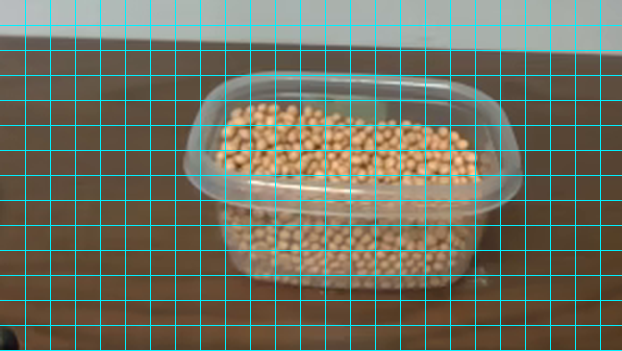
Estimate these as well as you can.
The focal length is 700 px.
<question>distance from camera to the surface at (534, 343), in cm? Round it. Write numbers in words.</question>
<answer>thirty-two centimetres</answer>
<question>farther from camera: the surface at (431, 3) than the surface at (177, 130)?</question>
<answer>yes</answer>
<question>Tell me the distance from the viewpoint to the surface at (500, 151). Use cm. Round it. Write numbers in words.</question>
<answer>thirty-three centimetres</answer>
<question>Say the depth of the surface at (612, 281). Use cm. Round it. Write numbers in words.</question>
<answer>thirty-six centimetres</answer>
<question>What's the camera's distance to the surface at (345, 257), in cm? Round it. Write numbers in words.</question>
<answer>thirty-four centimetres</answer>
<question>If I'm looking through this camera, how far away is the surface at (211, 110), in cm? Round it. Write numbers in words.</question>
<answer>thirty-six centimetres</answer>
